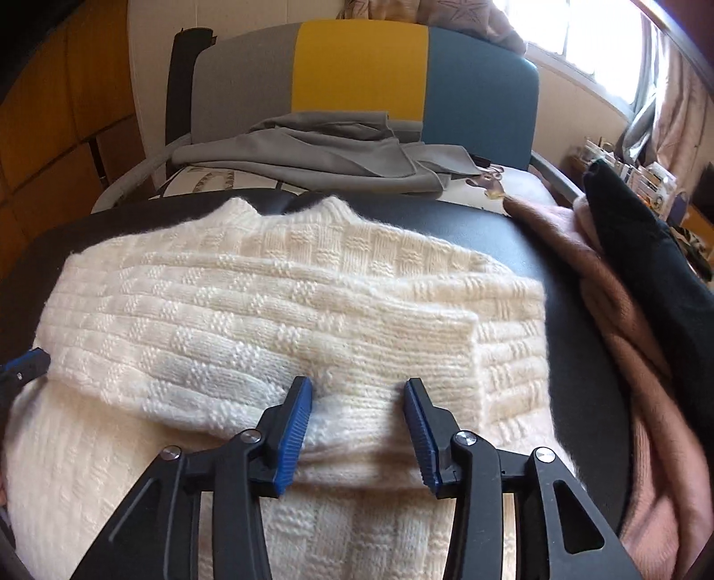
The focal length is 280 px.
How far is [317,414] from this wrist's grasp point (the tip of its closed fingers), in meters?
0.026

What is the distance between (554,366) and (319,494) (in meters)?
0.181

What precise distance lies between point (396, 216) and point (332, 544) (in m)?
0.278

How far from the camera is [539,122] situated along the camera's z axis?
28.89 inches

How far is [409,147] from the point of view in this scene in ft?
1.941

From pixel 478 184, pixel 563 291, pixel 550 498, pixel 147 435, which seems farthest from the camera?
pixel 478 184

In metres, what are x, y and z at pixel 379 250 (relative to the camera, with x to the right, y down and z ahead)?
(0.017, -0.046, 0.200)

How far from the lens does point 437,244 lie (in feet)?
0.673

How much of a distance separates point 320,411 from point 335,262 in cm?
11.3

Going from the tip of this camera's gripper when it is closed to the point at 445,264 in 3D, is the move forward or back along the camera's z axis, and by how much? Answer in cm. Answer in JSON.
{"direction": "forward", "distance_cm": 6.5}

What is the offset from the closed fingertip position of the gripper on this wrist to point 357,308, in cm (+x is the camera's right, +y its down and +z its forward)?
(-0.1, -3.8, 1.2)

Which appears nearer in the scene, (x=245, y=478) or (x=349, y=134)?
(x=245, y=478)

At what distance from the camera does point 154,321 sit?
132 mm

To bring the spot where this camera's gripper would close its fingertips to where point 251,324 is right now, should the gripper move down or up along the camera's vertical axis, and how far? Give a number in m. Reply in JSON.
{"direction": "up", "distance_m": 0.030}

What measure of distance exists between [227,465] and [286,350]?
0.230ft

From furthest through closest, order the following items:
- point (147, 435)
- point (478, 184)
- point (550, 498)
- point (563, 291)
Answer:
point (478, 184)
point (563, 291)
point (147, 435)
point (550, 498)

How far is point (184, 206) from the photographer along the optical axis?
11.46 inches

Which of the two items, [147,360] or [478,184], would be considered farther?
[478,184]

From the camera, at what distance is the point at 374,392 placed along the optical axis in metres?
0.118

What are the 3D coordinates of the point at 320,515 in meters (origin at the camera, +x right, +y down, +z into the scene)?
(-0.016, 0.089, 0.094)

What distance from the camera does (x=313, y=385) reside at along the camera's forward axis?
12.0cm

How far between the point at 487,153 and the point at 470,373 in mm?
814

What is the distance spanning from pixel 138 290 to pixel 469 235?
0.987ft

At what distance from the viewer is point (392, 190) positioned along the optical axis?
50.3cm

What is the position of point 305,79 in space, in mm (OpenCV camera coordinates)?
(-145, -667, 562)

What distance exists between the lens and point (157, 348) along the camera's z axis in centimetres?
12.3
